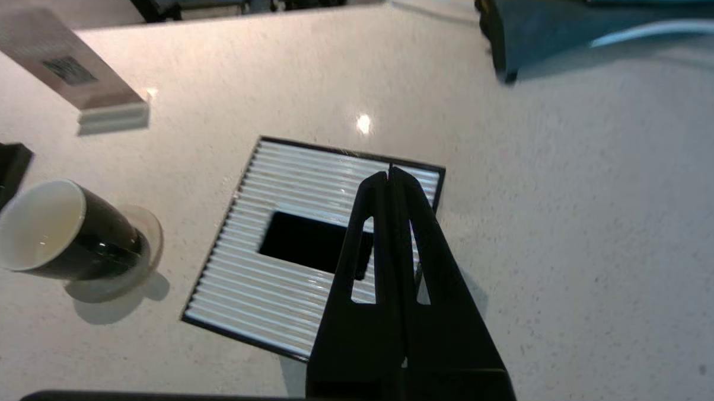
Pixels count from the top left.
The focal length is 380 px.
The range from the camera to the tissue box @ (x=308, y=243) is 0.235 meters.
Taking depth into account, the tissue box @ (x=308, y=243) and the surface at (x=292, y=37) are 0.383 meters apart.
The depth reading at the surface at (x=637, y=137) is 0.382 meters.
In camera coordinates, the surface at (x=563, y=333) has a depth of 0.322 meters.
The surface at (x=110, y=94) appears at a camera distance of 0.496 meters.
